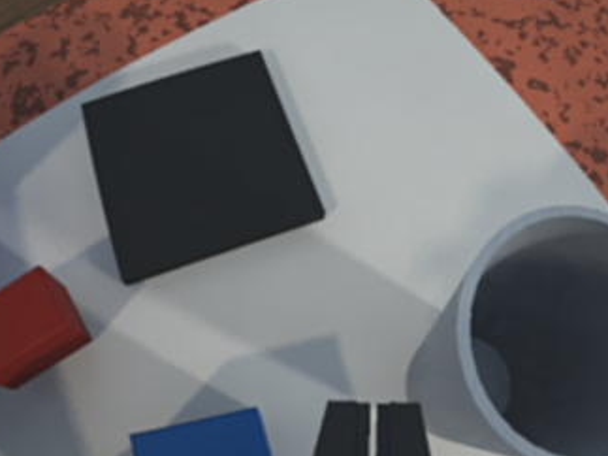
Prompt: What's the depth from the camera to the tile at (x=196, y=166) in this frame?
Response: about 257 mm

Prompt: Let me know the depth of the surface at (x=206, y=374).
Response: about 235 mm

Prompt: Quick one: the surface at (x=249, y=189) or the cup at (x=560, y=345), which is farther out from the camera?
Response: the surface at (x=249, y=189)

